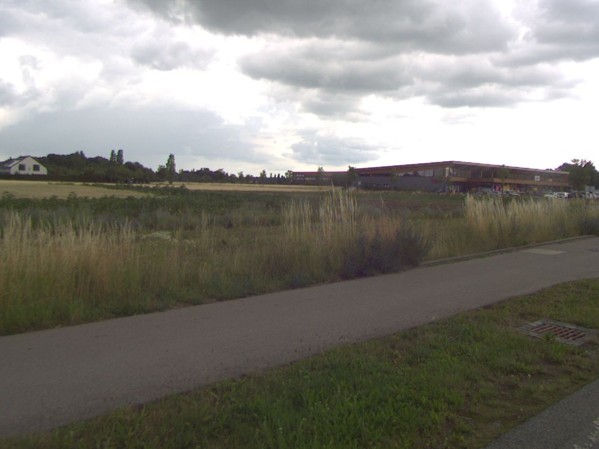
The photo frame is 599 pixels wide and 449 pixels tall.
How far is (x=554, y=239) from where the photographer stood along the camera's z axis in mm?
14577

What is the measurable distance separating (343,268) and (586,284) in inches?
153

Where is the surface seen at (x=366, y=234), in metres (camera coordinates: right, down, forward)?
(1.33, 0.19, 9.92)

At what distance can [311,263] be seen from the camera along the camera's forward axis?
923 cm

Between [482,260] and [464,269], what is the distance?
1505 mm

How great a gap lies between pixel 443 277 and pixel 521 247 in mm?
5301

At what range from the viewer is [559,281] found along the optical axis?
829cm

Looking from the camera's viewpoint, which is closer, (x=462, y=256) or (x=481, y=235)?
(x=462, y=256)

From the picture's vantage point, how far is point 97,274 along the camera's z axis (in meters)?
6.84

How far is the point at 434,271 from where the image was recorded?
9638 mm

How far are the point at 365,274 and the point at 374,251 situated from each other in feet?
1.46

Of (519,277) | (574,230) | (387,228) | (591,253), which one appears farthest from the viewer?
(574,230)

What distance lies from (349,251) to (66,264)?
5211 millimetres

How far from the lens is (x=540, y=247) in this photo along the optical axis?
13.2 meters

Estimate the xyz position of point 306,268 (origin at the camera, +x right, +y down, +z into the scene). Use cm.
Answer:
(13, 74, 912)

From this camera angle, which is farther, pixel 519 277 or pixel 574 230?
pixel 574 230

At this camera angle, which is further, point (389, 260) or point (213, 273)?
point (389, 260)

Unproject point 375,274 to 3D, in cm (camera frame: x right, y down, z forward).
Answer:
(140, 87, 942)

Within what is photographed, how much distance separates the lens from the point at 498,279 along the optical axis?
8.49 metres

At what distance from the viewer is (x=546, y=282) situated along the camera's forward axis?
8.13 metres

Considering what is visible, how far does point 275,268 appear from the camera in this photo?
8.72 metres

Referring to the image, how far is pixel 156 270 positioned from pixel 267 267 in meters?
2.13

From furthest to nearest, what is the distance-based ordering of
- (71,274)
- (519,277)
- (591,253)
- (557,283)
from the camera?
(591,253)
(519,277)
(557,283)
(71,274)
